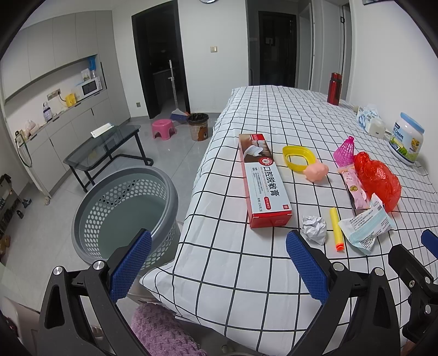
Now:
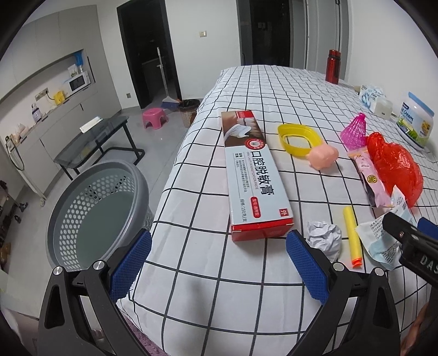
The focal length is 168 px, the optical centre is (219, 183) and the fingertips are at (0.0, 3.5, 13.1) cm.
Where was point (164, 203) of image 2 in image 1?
[198, 202]
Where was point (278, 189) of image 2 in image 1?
[282, 193]
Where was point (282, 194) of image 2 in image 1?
[285, 197]
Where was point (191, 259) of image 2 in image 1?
[221, 240]
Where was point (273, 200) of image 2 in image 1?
[279, 199]
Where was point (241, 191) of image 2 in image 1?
[257, 193]
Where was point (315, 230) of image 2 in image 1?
[307, 221]
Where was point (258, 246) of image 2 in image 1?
[268, 232]
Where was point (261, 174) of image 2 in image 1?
[270, 182]
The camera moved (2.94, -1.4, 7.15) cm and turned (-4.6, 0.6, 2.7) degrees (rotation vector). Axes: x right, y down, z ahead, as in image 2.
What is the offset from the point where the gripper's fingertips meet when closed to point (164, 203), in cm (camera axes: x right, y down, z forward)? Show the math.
In image 1: (198, 202)
Lens distortion: small
With the camera's turn undone = (198, 202) rotated by (4.6, -0.6, -2.7) degrees = (197, 189)
Shift in x = 197 - 164 = 33 px
Pixels from centre = 197 - 219 = -22 px
Depth = (focal length · move right - pixels from centre · move ahead) / shift = (168 · 2.94 - (-22) · 7.15) / 33 = (493.92 - (-157.3)) / 33 = 651.22 / 33 = 19.7 cm
Right of the camera ≈ -6.7 cm
Down from the camera ≈ 2.5 cm
From the fingertips = (right, down, depth) - fingertips = (-6.7, 2.5, 19.7) - (0.0, 3.5, 13.1) = (-6.7, -1.0, 6.6) cm
Would the fingertips close on that exact spot? no
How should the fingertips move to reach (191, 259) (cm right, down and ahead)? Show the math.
In image 1: (221, 240)
Lens distortion: too large to triangulate
Depth by eye ≈ 14.5 cm
Right of the camera ≈ -2.6 cm
Down from the camera ≈ 7.1 cm
From the fingertips = (right, down, depth) - fingertips = (-2.6, 7.1, 14.5) - (0.0, 3.5, 13.1) = (-2.6, 3.6, 1.4) cm
Would the fingertips close on that exact spot? no
